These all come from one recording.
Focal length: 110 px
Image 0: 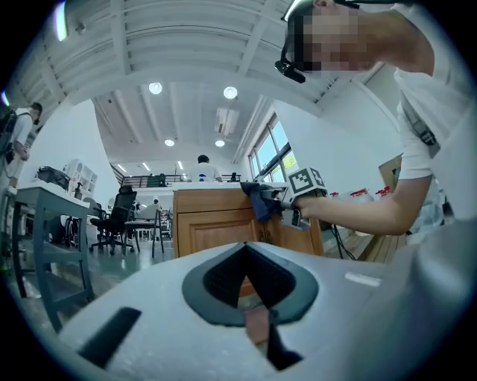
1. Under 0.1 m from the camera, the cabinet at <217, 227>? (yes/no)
no
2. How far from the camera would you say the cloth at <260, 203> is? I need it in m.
0.34 m
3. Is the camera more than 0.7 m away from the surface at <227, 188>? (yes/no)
no
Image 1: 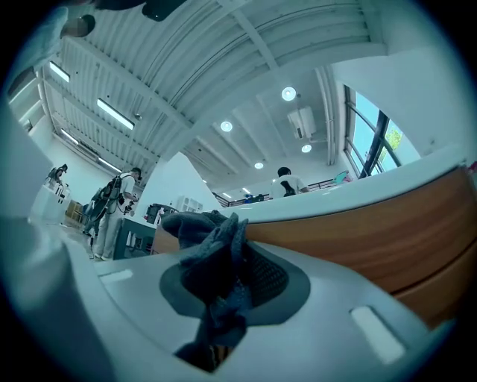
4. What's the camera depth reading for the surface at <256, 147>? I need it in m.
7.04 m
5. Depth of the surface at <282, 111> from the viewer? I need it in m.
4.48 m
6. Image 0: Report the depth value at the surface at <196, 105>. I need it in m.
4.69 m
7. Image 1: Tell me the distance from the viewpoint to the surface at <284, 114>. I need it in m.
4.59 m
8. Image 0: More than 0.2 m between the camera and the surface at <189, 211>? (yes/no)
yes
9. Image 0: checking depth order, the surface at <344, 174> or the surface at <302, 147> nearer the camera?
the surface at <344, 174>
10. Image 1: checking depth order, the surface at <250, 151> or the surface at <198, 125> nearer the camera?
the surface at <198, 125>
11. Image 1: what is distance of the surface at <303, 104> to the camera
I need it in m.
3.79 m
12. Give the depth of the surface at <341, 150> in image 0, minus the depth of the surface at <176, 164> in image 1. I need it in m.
-2.24 m
